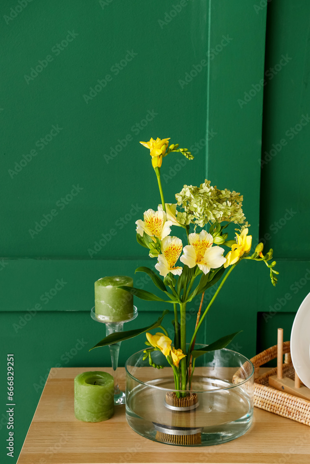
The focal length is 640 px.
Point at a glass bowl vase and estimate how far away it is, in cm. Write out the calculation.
Position in the image: (208, 393)
Edge pixels: (126, 402), (253, 397)
Span in the image = sqrt((253 - 126)**2 + (402 - 397)**2) = 127 px
Real span ~ 21.1 cm
Distance = focal length * real span / span in the image = 640 * 21.1 / 127 = 106.3 cm
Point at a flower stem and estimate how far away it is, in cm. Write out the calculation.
Position in the image: (182, 344)
Edge pixels: (182, 303), (183, 389)
Span in the image = sqrt((183 - 182)**2 + (389 - 303)**2) = 86 px
Real span ~ 14.6 cm
Distance = focal length * real span / span in the image = 640 * 14.6 / 86 = 108.7 cm
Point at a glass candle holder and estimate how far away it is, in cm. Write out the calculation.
Position in the image: (114, 348)
Edge pixels: (94, 307), (119, 403)
Span in the image = sqrt((119 - 94)**2 + (403 - 307)**2) = 99 px
Real span ~ 18.3 cm
Distance = focal length * real span / span in the image = 640 * 18.3 / 99 = 118.3 cm
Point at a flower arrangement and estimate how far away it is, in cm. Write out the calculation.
Position in the image: (188, 262)
Edge pixels: (177, 394), (192, 156)
Span in the image = sqrt((192 - 177)**2 + (394 - 156)**2) = 238 px
Real span ~ 38.5 cm
Distance = focal length * real span / span in the image = 640 * 38.5 / 238 = 103.5 cm
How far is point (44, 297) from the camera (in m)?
1.31
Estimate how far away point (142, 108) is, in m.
1.30
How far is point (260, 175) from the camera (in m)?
1.30
